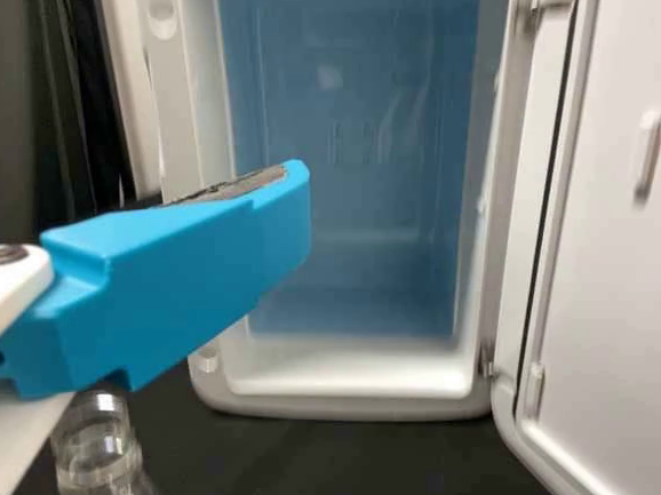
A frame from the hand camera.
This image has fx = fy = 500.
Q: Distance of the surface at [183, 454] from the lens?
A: about 39.9 centimeters
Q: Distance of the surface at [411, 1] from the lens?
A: about 50.0 centimeters
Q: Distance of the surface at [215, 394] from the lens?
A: about 43.4 centimeters
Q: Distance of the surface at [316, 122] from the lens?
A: about 54.4 centimeters
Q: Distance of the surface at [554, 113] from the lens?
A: about 30.3 centimeters
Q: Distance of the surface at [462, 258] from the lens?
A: about 44.8 centimeters
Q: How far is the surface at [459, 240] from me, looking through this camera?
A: about 45.6 centimeters
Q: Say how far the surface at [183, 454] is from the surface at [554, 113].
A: about 36.5 centimeters
